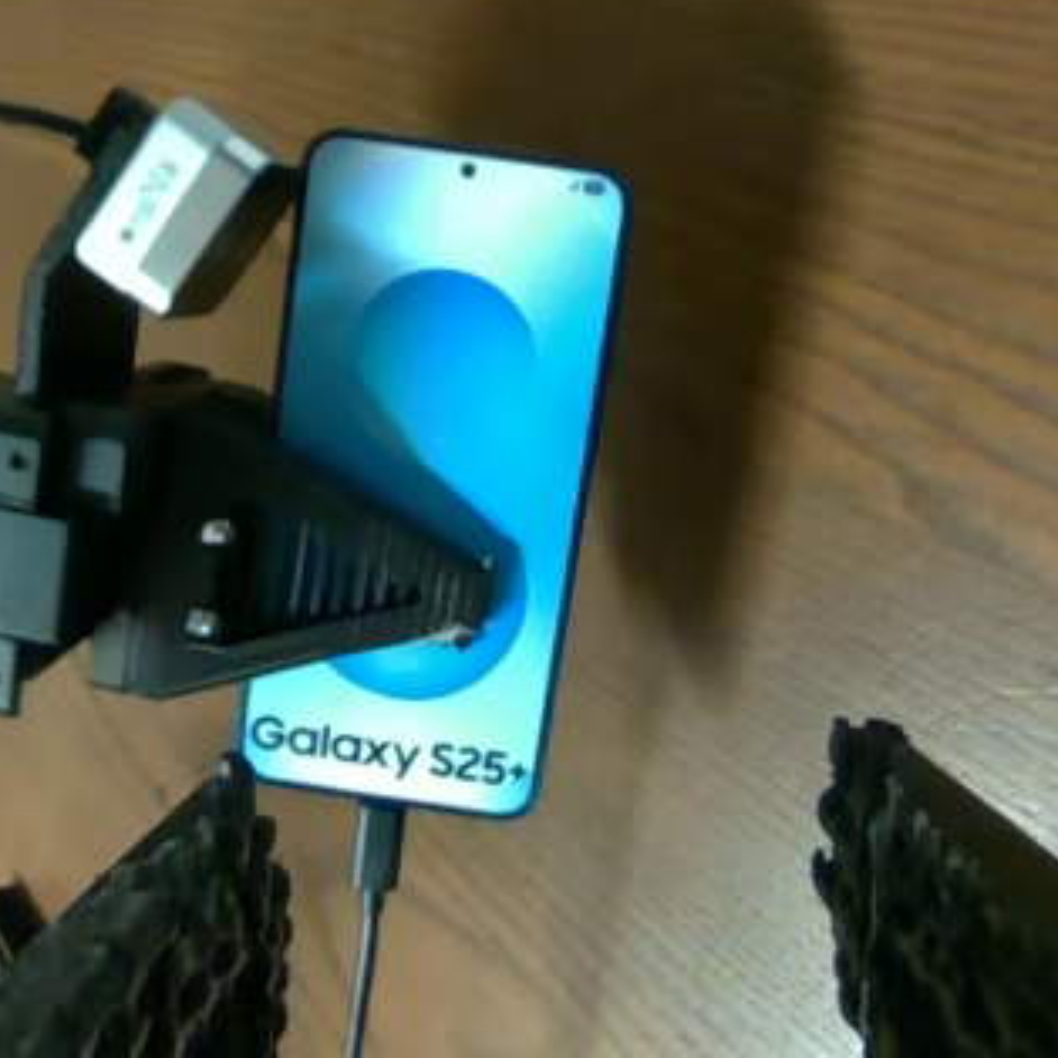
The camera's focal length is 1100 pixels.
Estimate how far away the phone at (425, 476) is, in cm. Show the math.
Real span ≈ 15.4 cm
Opposite edges: (380, 797), (472, 153)
Span in the image = √((472 - 380)² + (797 - 153)²) = 651 px
Distance = focal length · real span / span in the image = 1100 · 15.4 / 651 = 26.0 cm
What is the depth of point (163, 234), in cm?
22.0
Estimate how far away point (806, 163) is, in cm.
28.7
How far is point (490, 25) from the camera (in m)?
0.376
